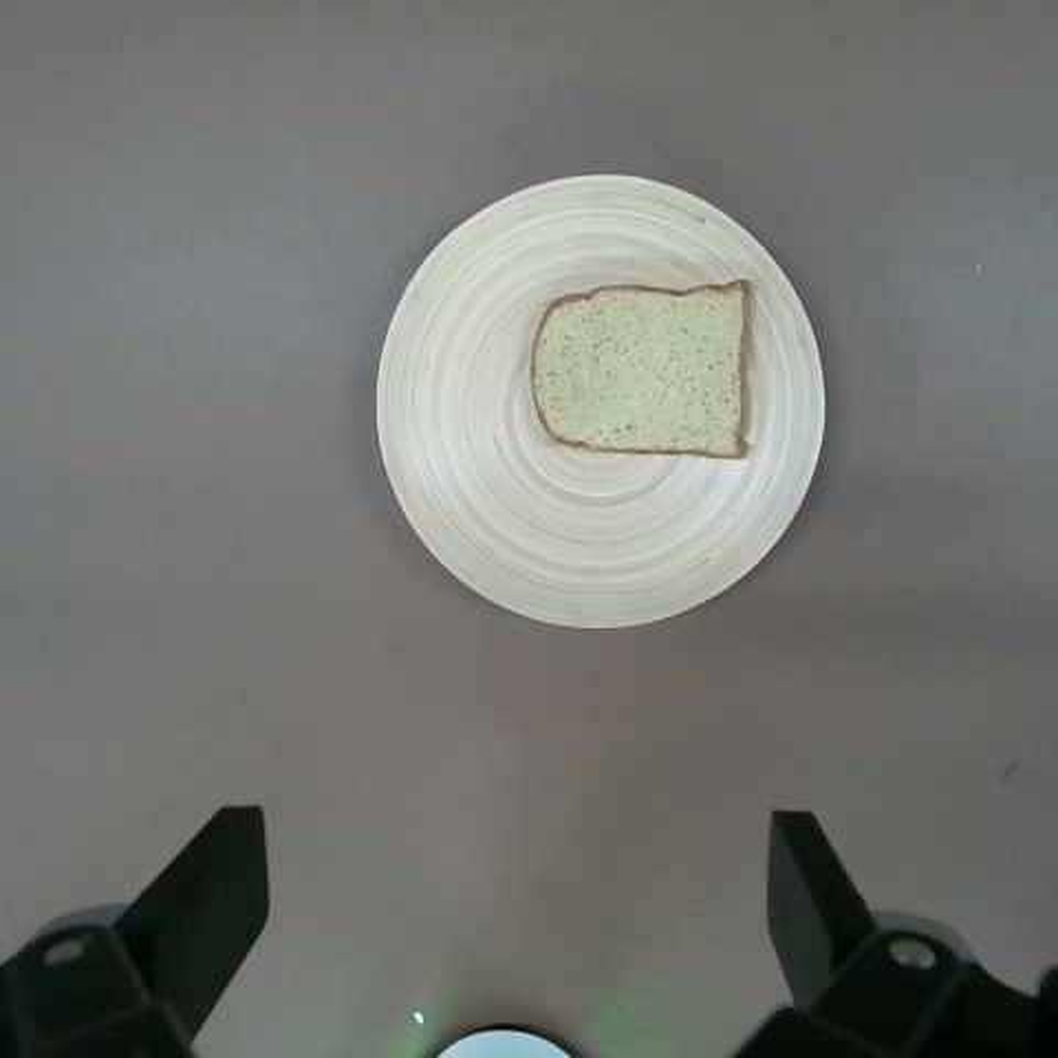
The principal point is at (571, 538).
Where is the bread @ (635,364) located with respect to the camera? Answer as x, y, z in cm, with axes x right, y down, z forward.

[4.4, -11.8, 58.3]

